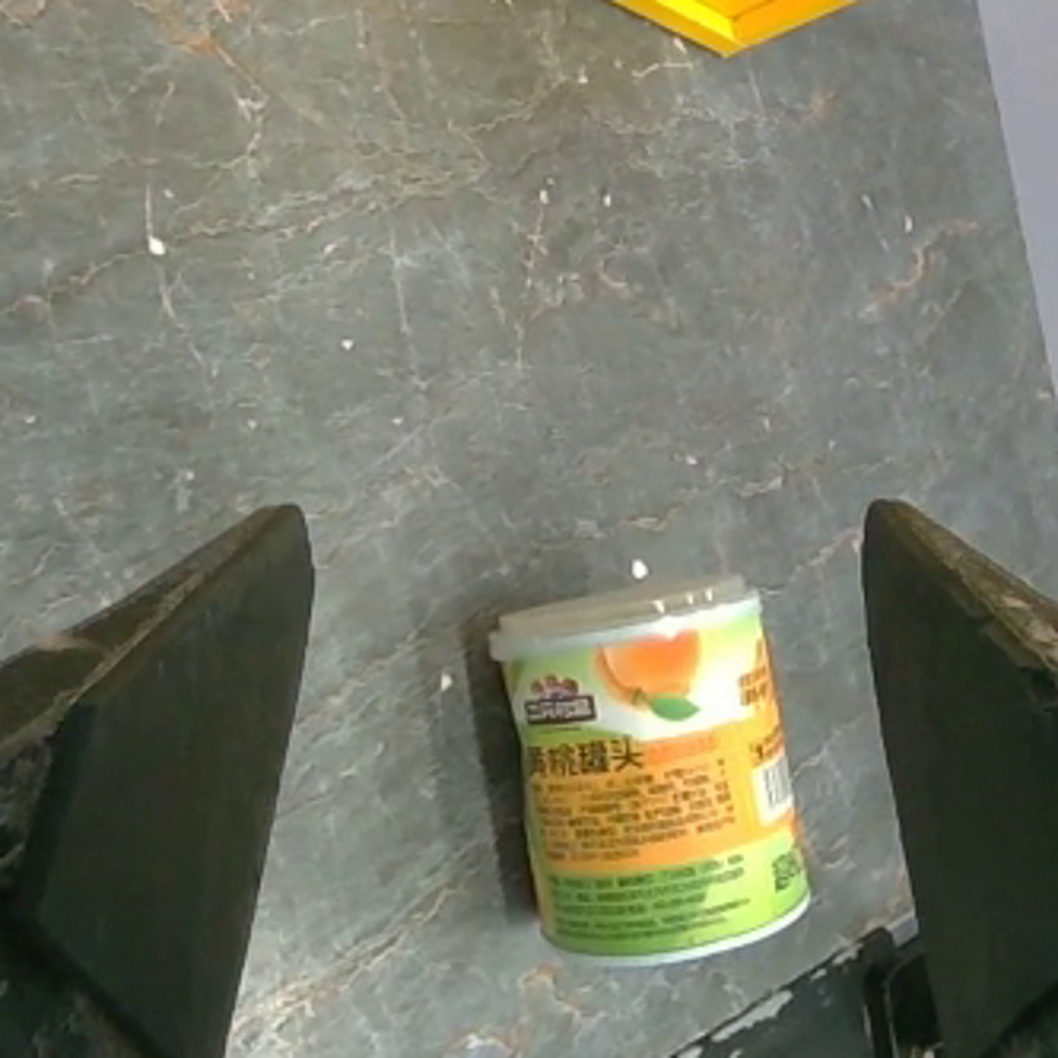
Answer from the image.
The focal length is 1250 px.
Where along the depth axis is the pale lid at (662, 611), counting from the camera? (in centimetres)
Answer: About 31.7cm
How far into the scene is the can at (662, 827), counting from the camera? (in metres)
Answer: About 0.307m
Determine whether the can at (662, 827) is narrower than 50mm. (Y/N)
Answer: N
